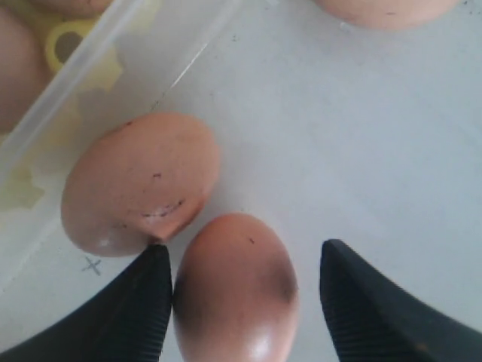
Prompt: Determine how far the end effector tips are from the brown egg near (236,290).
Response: The fingertips are 12 millimeters from the brown egg near (236,290).

